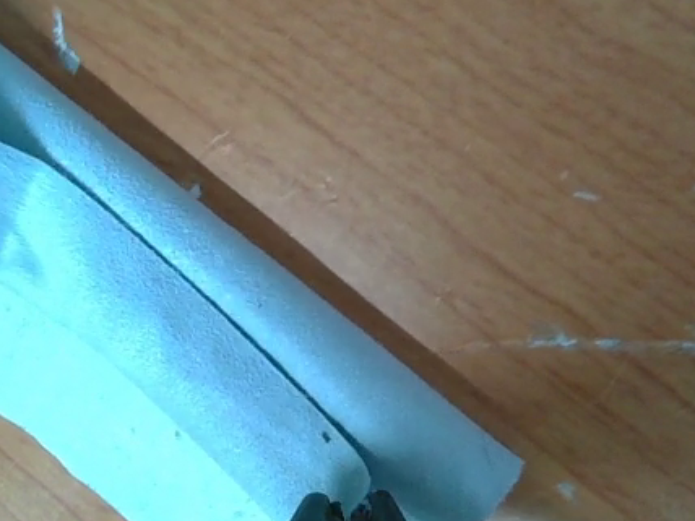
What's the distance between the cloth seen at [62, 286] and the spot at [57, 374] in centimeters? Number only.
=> 2.5
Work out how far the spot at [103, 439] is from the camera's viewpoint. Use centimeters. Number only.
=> 12.2
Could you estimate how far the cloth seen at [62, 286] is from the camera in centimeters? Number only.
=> 10.8
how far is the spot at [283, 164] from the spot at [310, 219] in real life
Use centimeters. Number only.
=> 1.0
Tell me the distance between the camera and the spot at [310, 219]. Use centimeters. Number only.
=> 10.1
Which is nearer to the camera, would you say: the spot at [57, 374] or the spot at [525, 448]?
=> spot at [525, 448]
